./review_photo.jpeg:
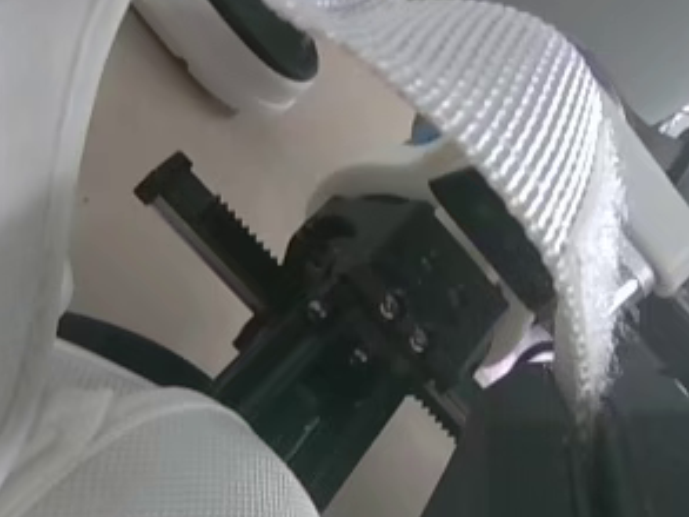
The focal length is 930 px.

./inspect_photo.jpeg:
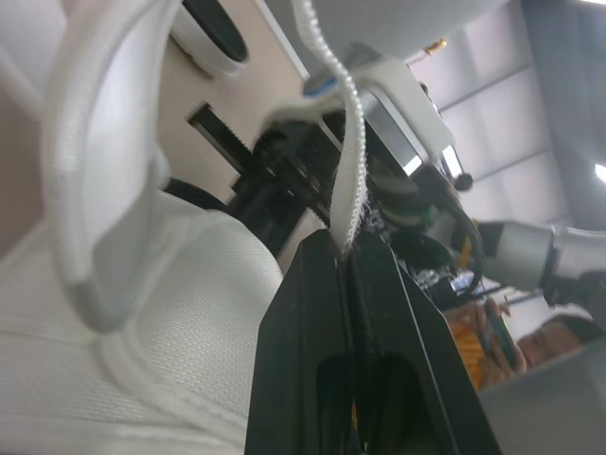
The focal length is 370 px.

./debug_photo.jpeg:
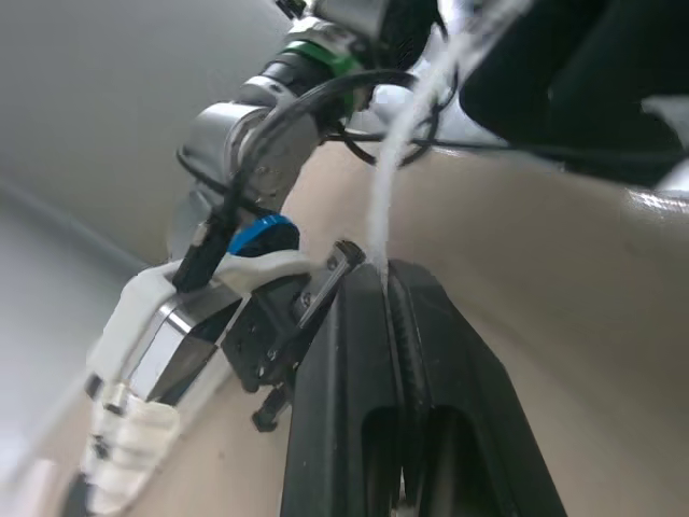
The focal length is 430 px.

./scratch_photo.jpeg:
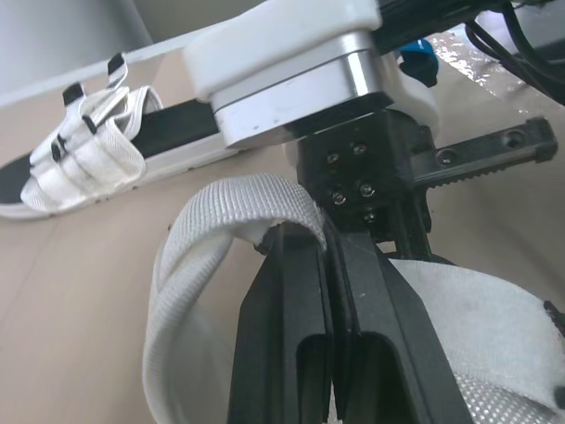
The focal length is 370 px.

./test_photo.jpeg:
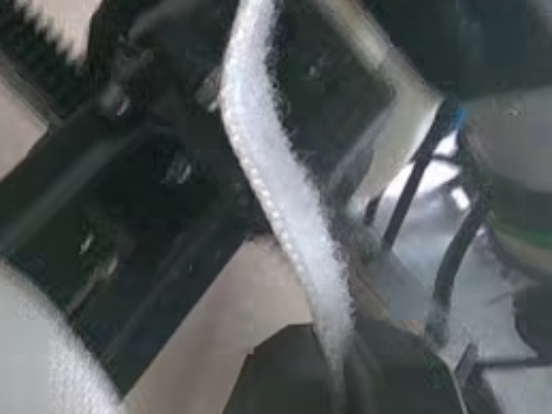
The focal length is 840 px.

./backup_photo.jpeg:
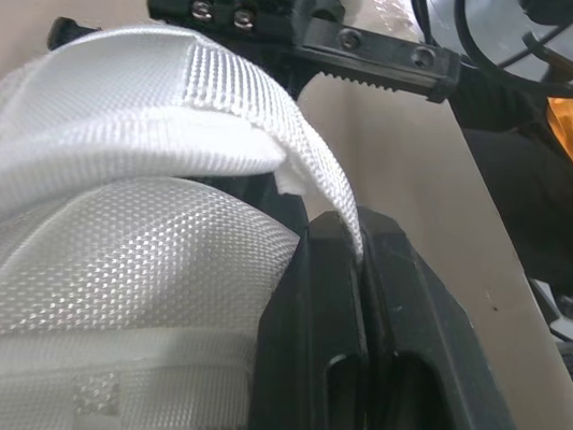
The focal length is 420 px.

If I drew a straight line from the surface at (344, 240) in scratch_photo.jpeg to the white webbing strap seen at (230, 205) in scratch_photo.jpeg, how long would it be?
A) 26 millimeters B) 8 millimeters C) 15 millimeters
A) 26 millimeters
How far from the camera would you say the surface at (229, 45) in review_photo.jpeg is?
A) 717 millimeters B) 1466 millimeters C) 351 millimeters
C) 351 millimeters
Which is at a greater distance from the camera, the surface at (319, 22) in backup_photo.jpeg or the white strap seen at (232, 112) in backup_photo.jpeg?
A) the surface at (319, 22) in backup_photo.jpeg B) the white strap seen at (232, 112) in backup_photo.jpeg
A) the surface at (319, 22) in backup_photo.jpeg
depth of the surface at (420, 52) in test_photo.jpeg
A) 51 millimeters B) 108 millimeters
B) 108 millimeters
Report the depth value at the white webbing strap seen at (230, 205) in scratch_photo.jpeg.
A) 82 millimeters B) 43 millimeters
A) 82 millimeters
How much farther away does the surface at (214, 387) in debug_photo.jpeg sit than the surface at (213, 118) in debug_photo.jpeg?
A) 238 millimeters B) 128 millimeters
B) 128 millimeters
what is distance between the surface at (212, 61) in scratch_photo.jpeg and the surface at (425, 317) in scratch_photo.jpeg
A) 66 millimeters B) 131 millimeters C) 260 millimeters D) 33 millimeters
A) 66 millimeters
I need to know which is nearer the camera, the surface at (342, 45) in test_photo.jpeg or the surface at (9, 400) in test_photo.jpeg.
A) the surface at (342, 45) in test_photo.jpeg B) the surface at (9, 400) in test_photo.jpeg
B) the surface at (9, 400) in test_photo.jpeg
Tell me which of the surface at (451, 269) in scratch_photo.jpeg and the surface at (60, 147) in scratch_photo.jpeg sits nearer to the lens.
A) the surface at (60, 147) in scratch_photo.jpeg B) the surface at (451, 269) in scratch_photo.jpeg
B) the surface at (451, 269) in scratch_photo.jpeg
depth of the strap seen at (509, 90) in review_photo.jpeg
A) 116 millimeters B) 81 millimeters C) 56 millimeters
B) 81 millimeters
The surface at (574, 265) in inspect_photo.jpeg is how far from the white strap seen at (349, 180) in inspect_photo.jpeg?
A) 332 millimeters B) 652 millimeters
A) 332 millimeters
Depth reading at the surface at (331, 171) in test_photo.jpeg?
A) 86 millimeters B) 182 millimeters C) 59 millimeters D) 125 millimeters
D) 125 millimeters
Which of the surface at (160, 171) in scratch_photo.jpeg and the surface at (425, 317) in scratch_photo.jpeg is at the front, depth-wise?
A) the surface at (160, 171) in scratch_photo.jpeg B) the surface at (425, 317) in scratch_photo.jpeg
B) the surface at (425, 317) in scratch_photo.jpeg
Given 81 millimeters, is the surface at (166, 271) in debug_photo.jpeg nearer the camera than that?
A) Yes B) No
B) No
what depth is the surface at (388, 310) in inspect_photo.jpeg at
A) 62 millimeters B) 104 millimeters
A) 62 millimeters
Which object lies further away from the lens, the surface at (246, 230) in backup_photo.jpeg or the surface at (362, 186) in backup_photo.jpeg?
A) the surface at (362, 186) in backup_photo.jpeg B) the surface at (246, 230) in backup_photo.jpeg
A) the surface at (362, 186) in backup_photo.jpeg
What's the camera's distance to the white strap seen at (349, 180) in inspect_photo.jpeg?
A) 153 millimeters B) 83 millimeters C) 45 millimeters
B) 83 millimeters
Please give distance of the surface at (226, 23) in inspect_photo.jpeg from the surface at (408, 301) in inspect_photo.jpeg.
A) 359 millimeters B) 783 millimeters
A) 359 millimeters
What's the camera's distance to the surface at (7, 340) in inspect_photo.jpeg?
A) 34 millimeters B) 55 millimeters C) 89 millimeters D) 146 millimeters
C) 89 millimeters
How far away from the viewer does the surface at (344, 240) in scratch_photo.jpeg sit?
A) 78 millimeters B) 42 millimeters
A) 78 millimeters
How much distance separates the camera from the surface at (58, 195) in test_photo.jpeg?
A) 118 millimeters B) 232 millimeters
A) 118 millimeters
